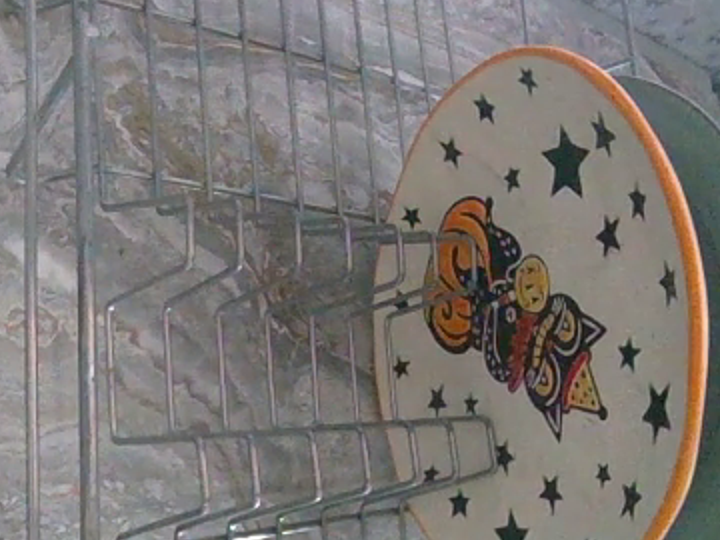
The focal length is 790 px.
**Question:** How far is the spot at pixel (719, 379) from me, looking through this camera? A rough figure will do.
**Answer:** Approximately 11 inches

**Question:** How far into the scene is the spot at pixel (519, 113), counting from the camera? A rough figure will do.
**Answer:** Approximately 12 inches

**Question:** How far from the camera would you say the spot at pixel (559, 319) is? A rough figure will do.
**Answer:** Approximately 12 inches

